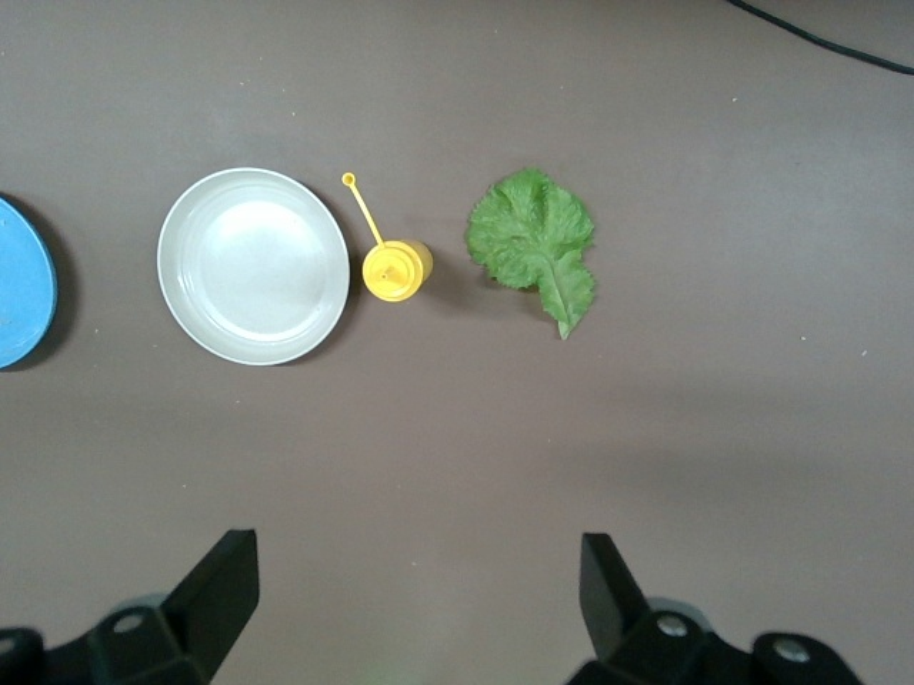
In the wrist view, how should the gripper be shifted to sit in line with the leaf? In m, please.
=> 0.085 to the right / 0.129 up
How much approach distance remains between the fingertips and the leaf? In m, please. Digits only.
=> 0.400
